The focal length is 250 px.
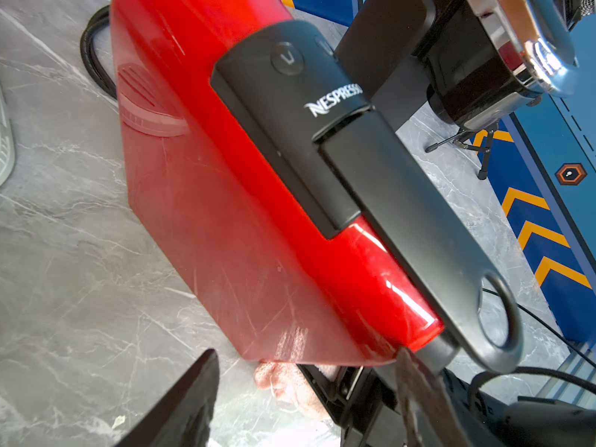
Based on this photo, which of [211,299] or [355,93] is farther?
[211,299]

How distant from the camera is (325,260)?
0.096 meters

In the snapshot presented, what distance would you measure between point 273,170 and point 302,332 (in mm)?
81

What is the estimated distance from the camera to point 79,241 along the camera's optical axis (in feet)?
0.706

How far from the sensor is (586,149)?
1.554ft

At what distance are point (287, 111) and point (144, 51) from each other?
7.2cm

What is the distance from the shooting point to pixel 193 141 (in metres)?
0.116

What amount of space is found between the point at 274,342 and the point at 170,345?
0.109m

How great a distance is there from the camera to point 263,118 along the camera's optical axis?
89 mm

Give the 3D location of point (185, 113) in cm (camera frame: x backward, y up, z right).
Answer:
(-11.0, 4.5, -4.9)

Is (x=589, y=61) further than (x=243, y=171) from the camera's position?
Yes

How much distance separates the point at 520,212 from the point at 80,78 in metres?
0.826

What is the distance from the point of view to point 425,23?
0.219 m

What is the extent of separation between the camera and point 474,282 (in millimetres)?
94

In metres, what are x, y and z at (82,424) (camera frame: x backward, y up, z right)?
(-0.182, -0.131, -0.149)

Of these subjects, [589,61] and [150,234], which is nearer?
[150,234]

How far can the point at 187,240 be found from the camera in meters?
0.180
